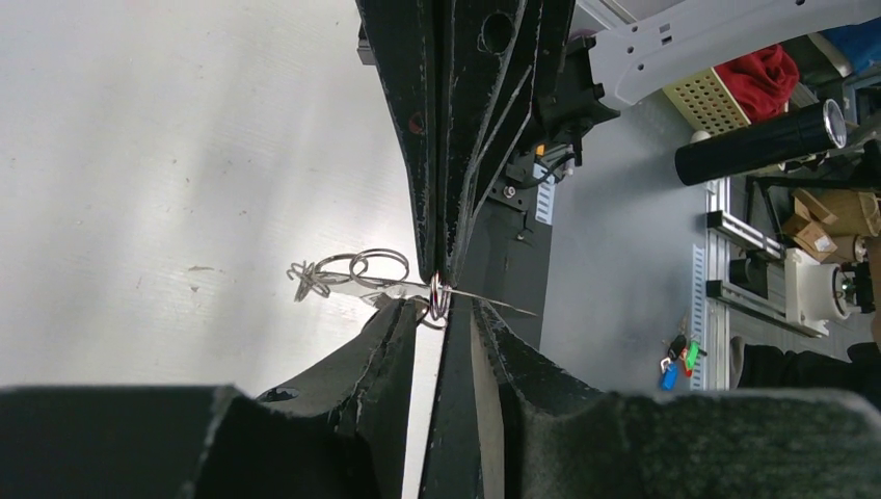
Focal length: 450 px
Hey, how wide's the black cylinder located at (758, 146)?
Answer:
around 66 millimeters
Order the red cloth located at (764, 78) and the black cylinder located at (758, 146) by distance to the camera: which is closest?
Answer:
the black cylinder
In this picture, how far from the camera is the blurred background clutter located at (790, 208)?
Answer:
around 2976 millimeters
